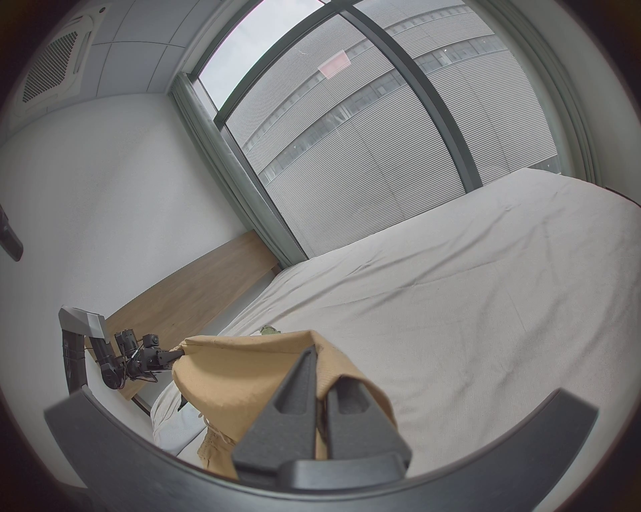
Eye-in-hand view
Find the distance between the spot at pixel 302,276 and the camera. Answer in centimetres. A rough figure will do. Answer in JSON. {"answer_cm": 109}
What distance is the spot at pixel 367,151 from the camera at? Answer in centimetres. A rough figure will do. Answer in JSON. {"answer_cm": 103}
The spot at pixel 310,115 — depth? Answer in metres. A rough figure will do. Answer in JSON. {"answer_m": 1.05}
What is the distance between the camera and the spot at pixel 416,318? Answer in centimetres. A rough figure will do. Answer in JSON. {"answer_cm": 34}
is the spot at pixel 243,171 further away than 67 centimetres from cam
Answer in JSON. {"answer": true}
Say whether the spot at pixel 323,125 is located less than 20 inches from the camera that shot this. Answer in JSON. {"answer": false}
